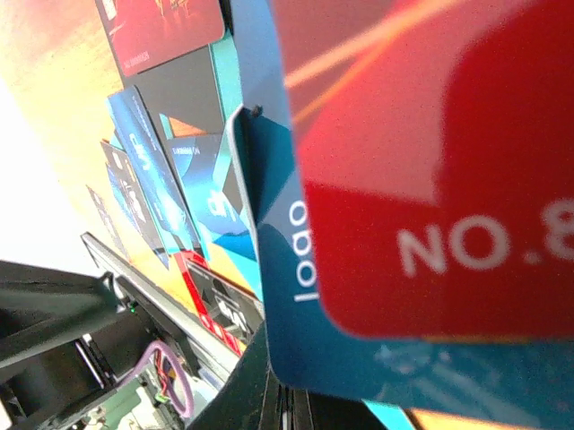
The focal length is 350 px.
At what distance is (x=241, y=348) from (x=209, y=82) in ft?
0.579

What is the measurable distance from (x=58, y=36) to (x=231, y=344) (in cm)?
22.8

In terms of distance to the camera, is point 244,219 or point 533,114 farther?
point 244,219

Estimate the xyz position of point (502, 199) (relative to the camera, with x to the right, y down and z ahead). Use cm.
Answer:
(2.8, -0.2, 4.4)

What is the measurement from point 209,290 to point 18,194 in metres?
0.522

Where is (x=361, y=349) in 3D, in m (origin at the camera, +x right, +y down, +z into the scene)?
(0.012, 0.022, 0.057)

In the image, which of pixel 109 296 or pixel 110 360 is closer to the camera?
pixel 109 296

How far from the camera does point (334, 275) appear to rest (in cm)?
6.0

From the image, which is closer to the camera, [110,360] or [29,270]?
[29,270]

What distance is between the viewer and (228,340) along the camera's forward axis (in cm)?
24.9

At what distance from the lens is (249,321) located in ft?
0.639

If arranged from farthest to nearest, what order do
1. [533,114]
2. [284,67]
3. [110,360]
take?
[110,360]
[284,67]
[533,114]

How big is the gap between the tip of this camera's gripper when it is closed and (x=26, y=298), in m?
0.072

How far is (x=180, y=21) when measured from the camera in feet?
0.356

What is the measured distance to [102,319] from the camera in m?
0.105

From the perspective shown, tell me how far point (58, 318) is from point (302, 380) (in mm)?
83

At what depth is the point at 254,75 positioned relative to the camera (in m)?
0.082

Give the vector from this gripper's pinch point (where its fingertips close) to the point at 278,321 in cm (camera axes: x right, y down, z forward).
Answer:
(-0.2, -1.3, -2.9)

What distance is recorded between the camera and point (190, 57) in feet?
0.383

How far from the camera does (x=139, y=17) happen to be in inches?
5.01

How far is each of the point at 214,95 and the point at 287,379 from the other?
0.090m

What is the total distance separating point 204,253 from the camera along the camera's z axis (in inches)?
7.79

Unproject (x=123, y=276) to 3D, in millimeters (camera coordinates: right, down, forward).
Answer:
(-216, 86, 471)

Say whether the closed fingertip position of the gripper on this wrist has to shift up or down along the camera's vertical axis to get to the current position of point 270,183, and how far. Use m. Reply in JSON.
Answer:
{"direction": "up", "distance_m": 0.040}

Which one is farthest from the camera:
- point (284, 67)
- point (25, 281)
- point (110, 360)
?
point (110, 360)

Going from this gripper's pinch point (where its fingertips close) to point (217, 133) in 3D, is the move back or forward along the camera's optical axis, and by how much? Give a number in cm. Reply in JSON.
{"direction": "forward", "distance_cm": 3.0}

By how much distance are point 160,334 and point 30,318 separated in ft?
1.016
